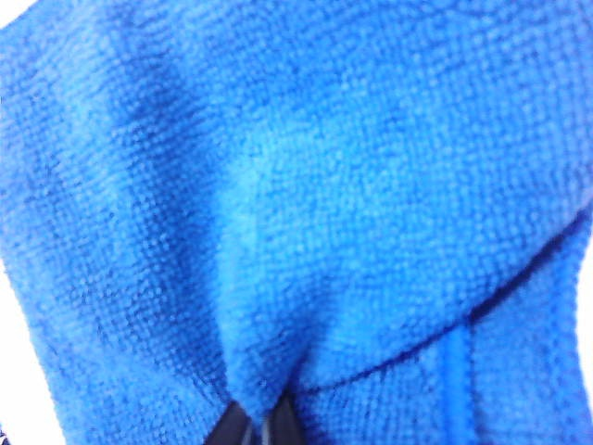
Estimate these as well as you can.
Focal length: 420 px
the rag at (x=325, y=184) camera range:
9 centimetres
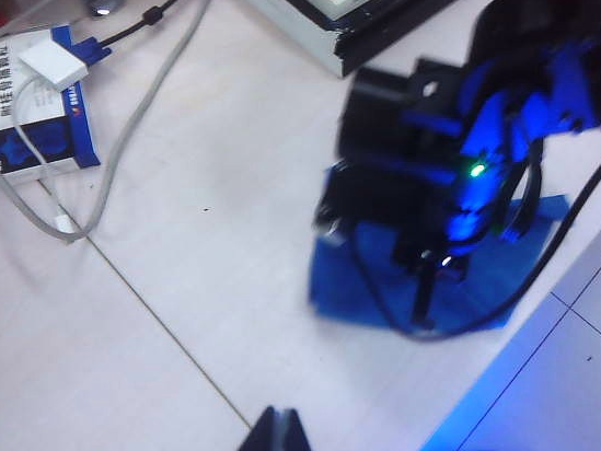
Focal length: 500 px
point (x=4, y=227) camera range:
49 centimetres
